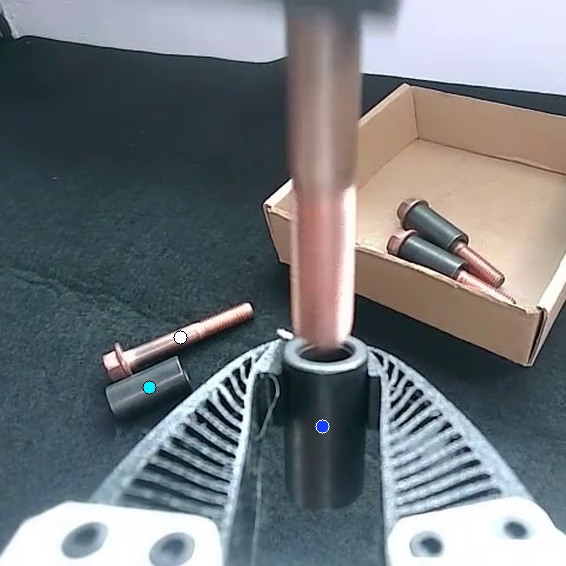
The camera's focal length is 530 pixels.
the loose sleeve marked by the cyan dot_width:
1.9 centimeters
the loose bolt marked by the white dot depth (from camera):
28.1 centimeters
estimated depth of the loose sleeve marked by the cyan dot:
25.8 centimeters
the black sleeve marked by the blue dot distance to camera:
11.8 centimeters
